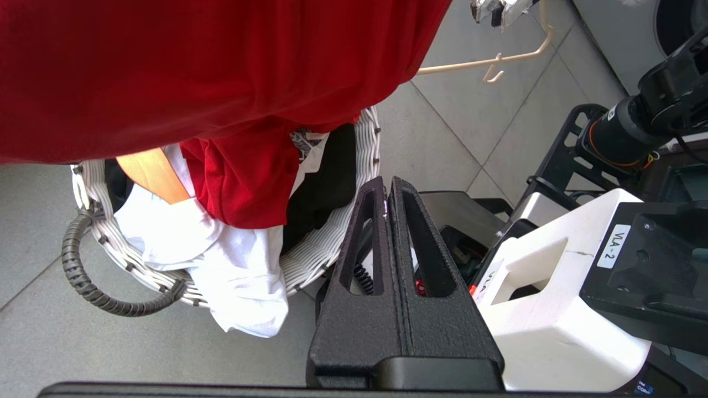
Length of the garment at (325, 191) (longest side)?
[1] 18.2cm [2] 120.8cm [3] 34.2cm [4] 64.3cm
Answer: 1
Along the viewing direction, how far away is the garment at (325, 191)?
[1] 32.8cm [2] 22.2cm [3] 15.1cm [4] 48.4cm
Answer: 4
